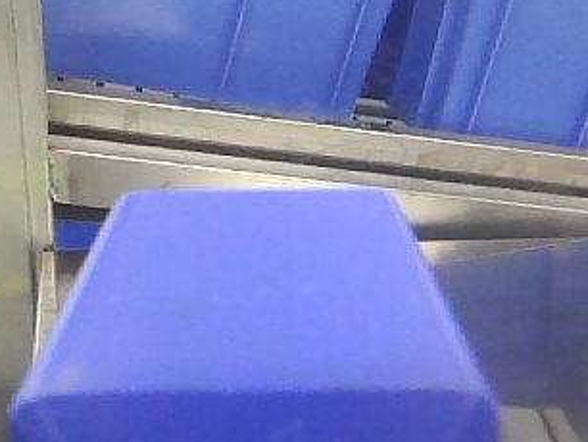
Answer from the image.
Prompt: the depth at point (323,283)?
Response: 3.8 inches

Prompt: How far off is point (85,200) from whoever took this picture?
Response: 25.1 inches

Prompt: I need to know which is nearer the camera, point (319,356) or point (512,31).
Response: point (319,356)

